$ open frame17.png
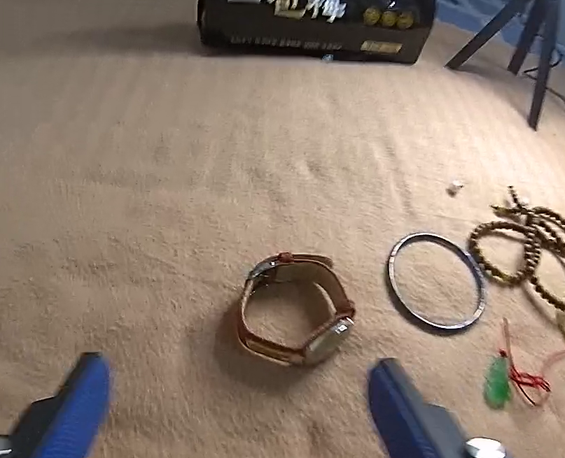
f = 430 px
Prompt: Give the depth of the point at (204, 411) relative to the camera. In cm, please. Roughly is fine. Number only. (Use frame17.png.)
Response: 19

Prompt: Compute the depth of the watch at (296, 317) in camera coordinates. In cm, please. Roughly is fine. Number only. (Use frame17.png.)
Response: 23

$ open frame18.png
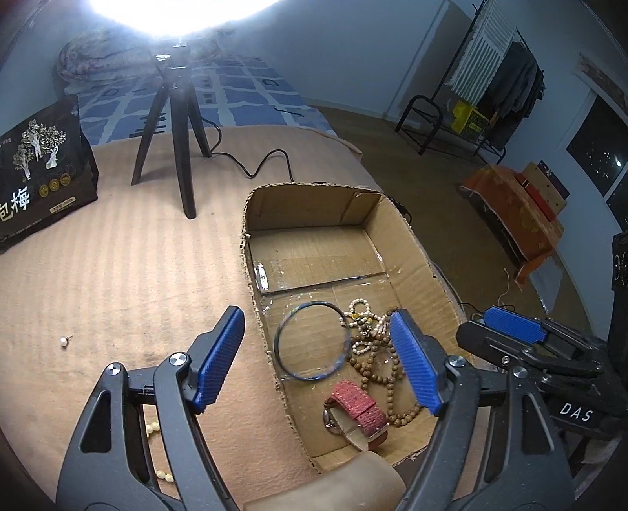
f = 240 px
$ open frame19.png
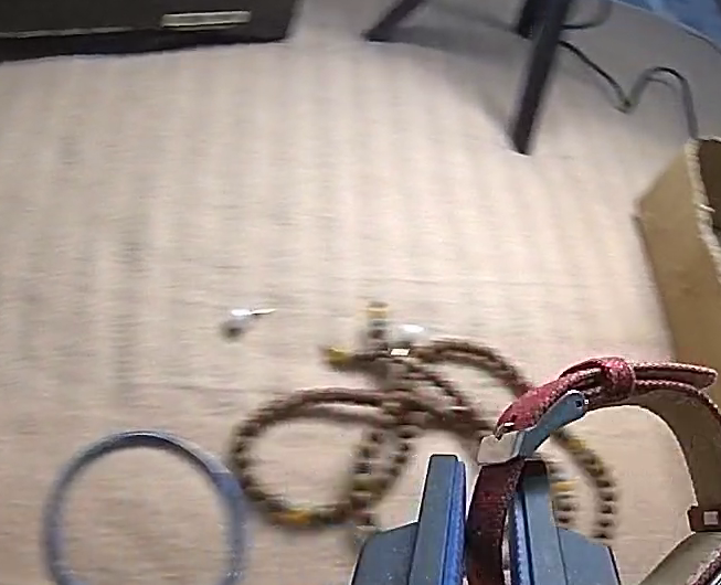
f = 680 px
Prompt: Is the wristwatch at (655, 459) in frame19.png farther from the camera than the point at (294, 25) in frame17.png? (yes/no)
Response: No.

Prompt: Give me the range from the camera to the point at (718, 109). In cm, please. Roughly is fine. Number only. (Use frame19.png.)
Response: 50

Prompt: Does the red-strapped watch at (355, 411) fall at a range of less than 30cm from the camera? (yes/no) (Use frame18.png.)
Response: Yes.

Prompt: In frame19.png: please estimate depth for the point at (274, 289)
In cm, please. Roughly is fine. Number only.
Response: 29

